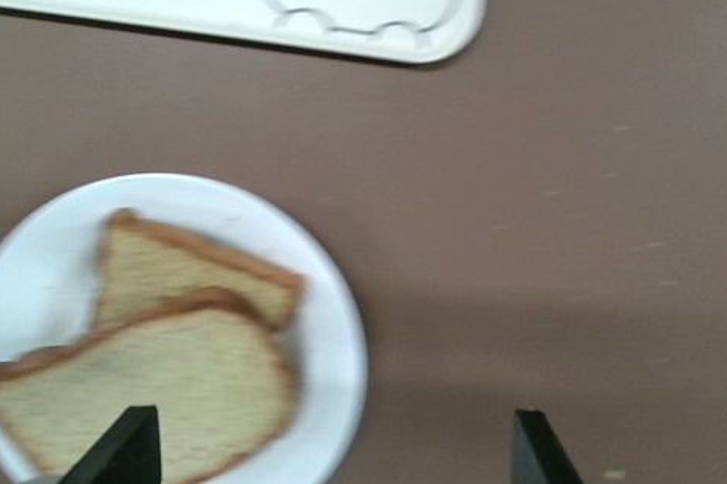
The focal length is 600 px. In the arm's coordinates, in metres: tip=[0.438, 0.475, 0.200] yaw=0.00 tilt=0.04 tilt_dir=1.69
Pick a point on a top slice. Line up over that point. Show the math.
Top slice: at (152, 262)
Spot straight below the gripper: (362, 276)
Error right in the image ≈ -0.118 m
Error up in the image ≈ 0.018 m
Image right, in the arm's axes = (cos(yaw), sin(yaw)) = (cos(0.00), sin(0.00)) = (1.000, 0.000)
Image up, in the arm's axes = (-sin(yaw), cos(yaw)) = (0.000, 1.000)
Move = error right · image right + error up · image up = -0.118 · (1.000, 0.000) + 0.018 · (0.000, 1.000) = (-0.118, 0.018) m
Target = tip + move = (0.438, 0.475) + (-0.118, 0.018) = (0.320, 0.493) m
Distance to move = √((-0.118)² + 0.018²) = 0.119 m
Lined up before the move (within 0.02 m)? 0.119 ≥ 0.02, so no
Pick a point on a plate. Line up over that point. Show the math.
Plate: at (34, 288)
Spot straight below the gripper: (362, 276)
Error right in the image ≈ -0.193 m
Error up in the image ≈ 0.001 m
Image right, in the arm's axes = (cos(yaw), sin(yaw)) = (cos(0.00), sin(0.00)) = (1.000, 0.000)
Image up, in the arm's axes = (-sin(yaw), cos(yaw)) = (0.000, 1.000)
Move = error right · image right + error up · image up = -0.193 · (1.000, 0.000) + 0.001 · (0.000, 1.000) = (-0.193, 0.001) m
Target = tip + move = (0.438, 0.475) + (-0.193, 0.001) = (0.245, 0.476) m
Distance to move = √((-0.193)² + 0.001²) = 0.193 m
Lined up before the move (within 0.02 m)? 0.193 ≥ 0.02, so no
